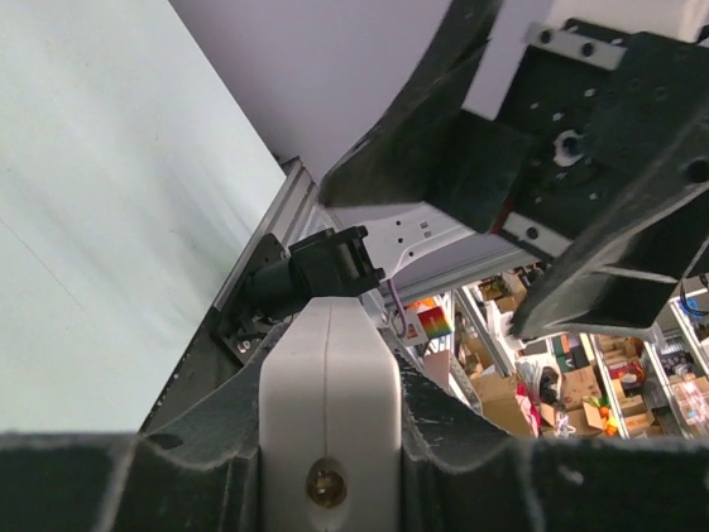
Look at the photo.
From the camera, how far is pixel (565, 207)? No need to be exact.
~0.25 m

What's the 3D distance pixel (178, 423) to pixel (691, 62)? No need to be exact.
~0.21 m

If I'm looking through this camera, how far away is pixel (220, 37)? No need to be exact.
~0.76 m

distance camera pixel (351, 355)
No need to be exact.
~0.07 m

